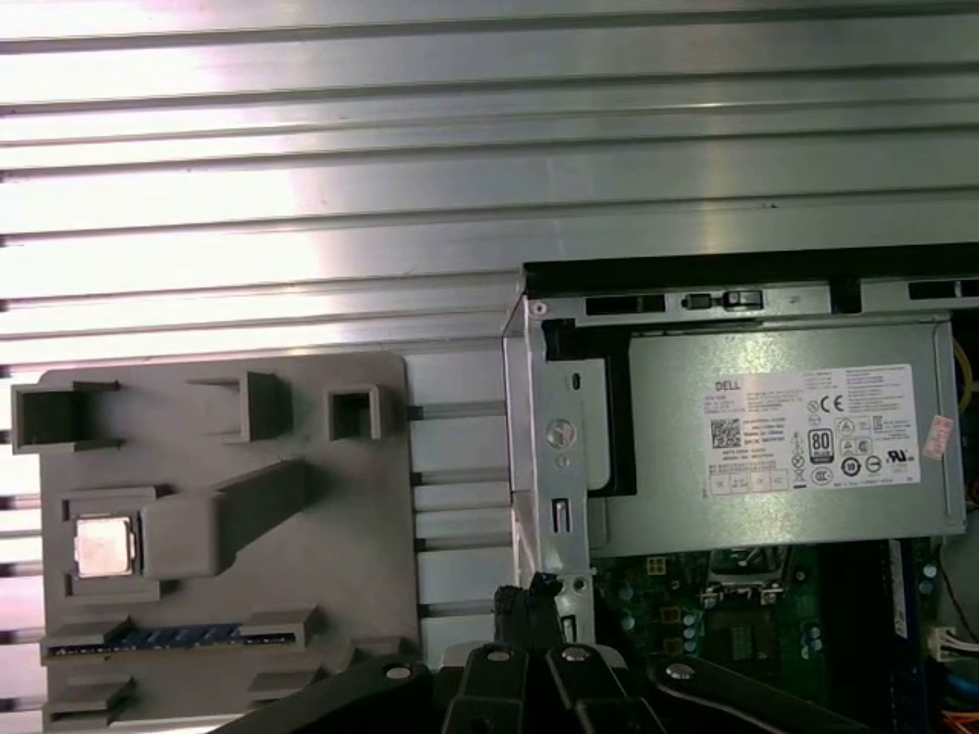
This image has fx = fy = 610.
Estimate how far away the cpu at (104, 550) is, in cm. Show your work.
Physical span ≈ 3.4 cm
Endpoints: (103, 517), (106, 576)
Span in the image = √((106 − 103)² + (576 − 517)²) = 59 px
Distance = focal length × physical span ÷ span in the image = 610 × 3.4 ÷ 59 = 35.2 cm
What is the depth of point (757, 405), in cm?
21.3
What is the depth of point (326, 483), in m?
0.362
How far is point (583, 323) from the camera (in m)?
0.203
